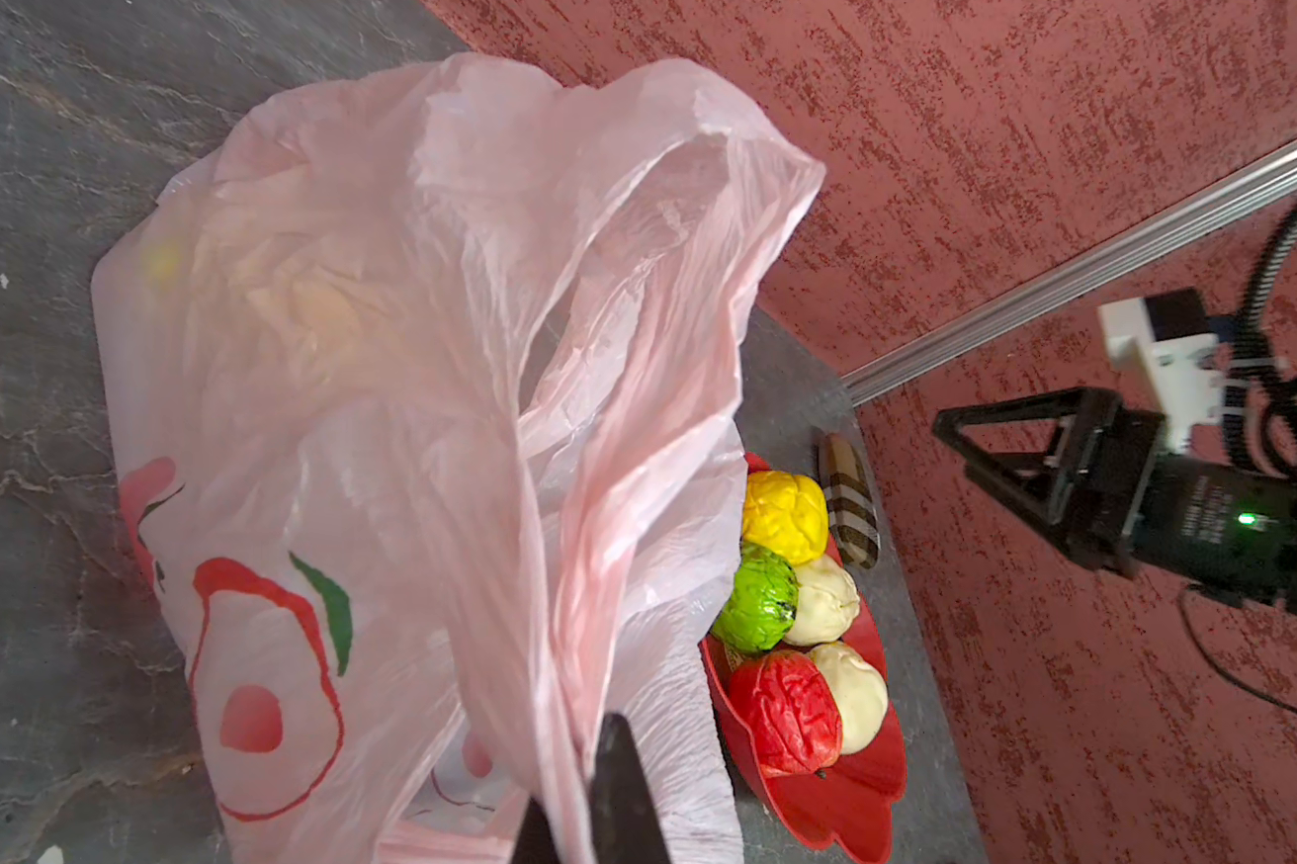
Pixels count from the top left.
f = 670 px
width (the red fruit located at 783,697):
5.8 centimetres
